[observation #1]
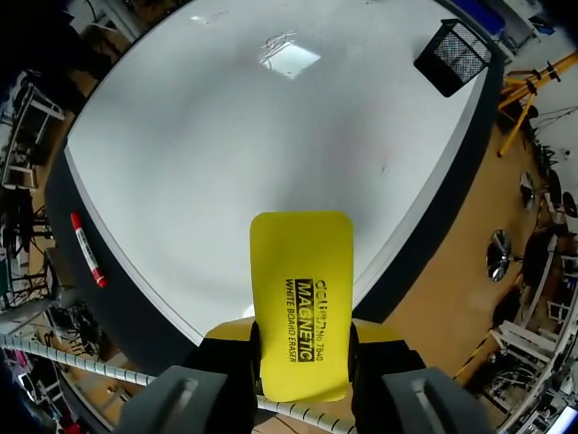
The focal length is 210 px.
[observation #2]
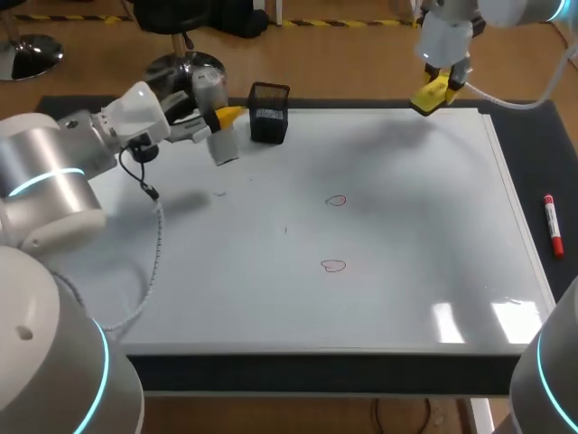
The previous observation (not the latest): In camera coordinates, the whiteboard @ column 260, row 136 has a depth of 8.0 inches.
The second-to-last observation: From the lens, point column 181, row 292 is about 7.8 inches away.
